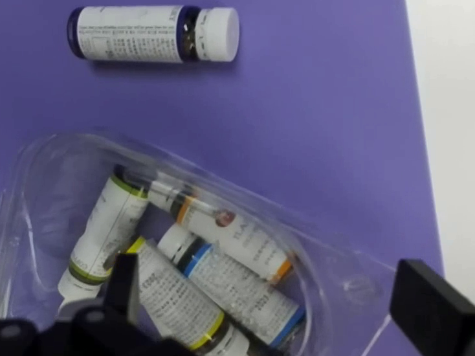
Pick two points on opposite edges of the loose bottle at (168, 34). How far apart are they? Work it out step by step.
Physical size ≈ 8.0 cm
Edge pixels: (67, 34), (239, 34)
Size in the image = 239 - 67 = 172 px
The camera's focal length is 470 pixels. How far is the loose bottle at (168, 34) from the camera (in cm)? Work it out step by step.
Depth = focal length · physical size / size in the image = 470 · 8.0 / 172 = 21.9 cm
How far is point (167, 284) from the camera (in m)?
0.22
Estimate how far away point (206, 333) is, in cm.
22.3
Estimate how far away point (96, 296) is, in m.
0.27
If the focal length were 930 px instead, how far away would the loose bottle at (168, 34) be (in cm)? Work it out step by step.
Depth = focal length · physical size / size in the image = 930 · 8.0 / 172 = 43.3 cm
